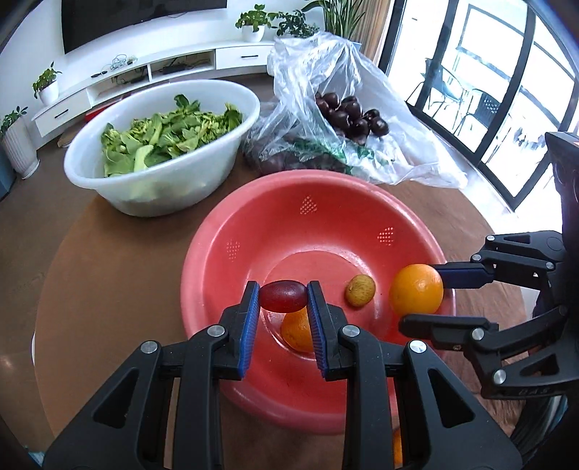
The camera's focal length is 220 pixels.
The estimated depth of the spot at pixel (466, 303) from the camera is 188 mm.
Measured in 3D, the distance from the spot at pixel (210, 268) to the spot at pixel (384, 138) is 297 mm.
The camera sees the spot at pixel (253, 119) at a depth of 188 mm.
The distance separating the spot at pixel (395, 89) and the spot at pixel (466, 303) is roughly 319 mm.
